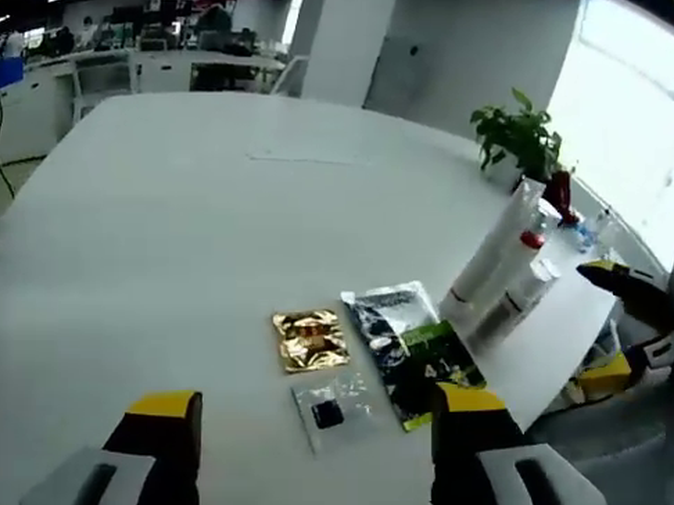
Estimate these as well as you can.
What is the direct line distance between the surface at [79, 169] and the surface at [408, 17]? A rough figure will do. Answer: 379 centimeters
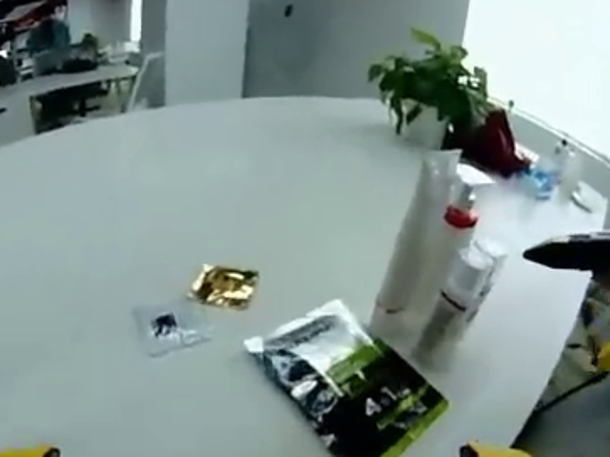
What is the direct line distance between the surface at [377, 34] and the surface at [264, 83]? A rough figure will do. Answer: 139 centimeters
